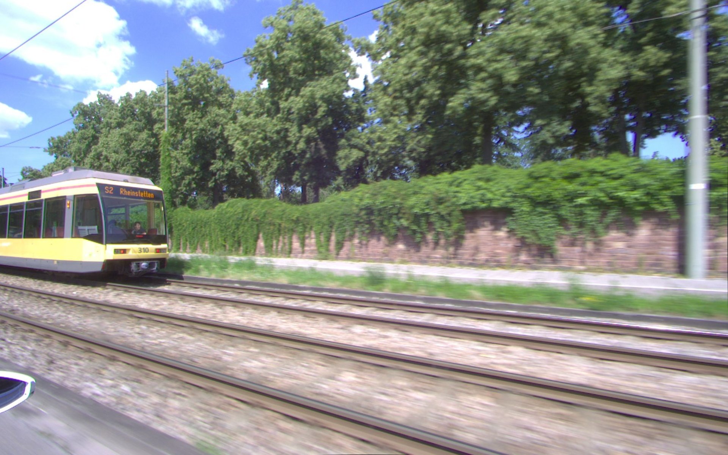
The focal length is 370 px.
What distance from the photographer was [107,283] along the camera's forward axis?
1108 centimetres

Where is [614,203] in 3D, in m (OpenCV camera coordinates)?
(7.32, -0.86, 10.88)

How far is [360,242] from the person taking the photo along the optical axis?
53.5ft

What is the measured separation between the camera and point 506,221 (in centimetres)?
1239

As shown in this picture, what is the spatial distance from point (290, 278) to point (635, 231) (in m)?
10.0

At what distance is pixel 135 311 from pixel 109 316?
50cm

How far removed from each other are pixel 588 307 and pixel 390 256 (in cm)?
913

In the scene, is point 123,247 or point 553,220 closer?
point 123,247

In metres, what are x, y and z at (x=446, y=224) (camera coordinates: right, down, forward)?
(2.98, -0.34, 13.54)

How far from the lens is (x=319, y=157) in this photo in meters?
21.5

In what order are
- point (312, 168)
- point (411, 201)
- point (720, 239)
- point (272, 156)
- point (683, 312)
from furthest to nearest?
point (272, 156) > point (312, 168) > point (411, 201) > point (720, 239) > point (683, 312)

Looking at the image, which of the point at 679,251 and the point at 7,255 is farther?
the point at 7,255

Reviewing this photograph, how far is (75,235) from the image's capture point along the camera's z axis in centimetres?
1111

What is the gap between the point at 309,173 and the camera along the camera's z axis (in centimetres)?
2175

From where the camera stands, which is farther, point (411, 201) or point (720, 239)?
point (411, 201)

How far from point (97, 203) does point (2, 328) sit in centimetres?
1082

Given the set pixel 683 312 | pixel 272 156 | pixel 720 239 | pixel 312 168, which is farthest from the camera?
pixel 272 156

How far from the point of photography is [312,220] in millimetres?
17868

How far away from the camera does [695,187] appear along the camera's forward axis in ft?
31.3

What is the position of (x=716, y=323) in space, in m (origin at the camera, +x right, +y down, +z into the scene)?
(5.44, 1.33, 5.75)

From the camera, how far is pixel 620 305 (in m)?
6.71

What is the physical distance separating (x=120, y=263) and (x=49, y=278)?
4.10 metres

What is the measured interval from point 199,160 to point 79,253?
20400 mm
